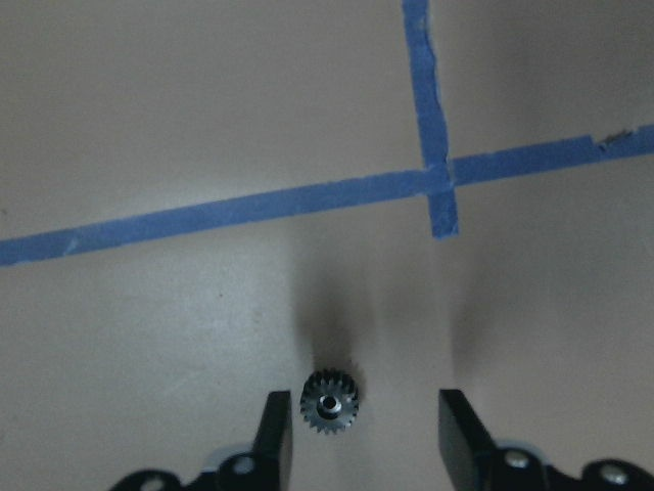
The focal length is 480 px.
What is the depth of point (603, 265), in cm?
17.3
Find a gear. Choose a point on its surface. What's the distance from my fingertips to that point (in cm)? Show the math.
Where the fingertips would meet: pixel (364, 416), depth ≈ 16.0 cm
Gear: pixel (330, 394), depth ≈ 17.6 cm
Forward = object depth - fingertip depth = 17.6 - 16.0 = 1.6 cm
Right of the fingertips ≈ -1.1 cm
Down from the fingertips ≈ -0.3 cm
Distance = √(forward² + right² + down²) = √(1.6² + (-1.1)² + (-0.3)²) = 2.0 cm
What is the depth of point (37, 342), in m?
0.188
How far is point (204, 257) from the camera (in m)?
0.180
